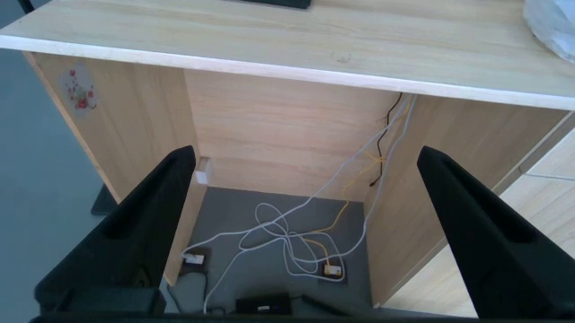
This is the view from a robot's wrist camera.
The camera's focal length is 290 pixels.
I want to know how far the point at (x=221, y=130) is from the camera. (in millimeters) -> That's 1100 mm.
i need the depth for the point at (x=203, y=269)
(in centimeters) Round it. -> About 114 cm from the camera.
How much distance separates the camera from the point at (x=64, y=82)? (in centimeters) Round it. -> Roughly 48 cm.
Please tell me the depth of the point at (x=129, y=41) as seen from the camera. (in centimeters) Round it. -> The point at (x=129, y=41) sits about 39 cm away.
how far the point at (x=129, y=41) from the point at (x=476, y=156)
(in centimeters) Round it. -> Best guess: 65 cm.
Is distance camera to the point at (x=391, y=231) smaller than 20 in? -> No
